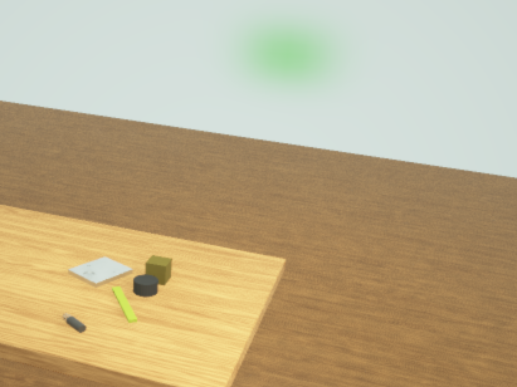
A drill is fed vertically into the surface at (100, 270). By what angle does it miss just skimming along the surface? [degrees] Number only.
89
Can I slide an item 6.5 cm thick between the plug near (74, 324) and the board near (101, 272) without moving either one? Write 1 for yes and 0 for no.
1
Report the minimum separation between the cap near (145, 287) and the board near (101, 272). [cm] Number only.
4.9
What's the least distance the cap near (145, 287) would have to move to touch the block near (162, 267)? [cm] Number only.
1.5
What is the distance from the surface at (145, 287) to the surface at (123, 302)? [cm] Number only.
5.2
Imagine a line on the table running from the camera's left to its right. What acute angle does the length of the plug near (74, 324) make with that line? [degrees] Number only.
42
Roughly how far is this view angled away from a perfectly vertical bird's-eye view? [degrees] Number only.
73
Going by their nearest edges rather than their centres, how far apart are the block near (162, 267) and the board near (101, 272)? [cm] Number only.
3.4
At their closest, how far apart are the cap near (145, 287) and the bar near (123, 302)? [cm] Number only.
2.1
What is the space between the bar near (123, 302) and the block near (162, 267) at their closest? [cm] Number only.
5.7
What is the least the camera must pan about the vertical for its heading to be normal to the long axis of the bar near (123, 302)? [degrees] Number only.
65
